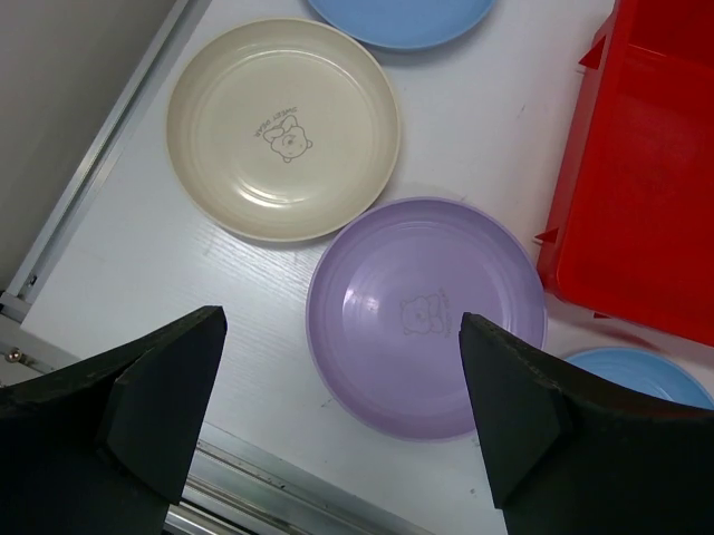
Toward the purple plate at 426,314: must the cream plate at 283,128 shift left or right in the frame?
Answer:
right
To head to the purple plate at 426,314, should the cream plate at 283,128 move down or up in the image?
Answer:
down
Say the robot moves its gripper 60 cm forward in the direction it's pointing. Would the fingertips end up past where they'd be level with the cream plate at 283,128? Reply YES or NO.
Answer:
YES
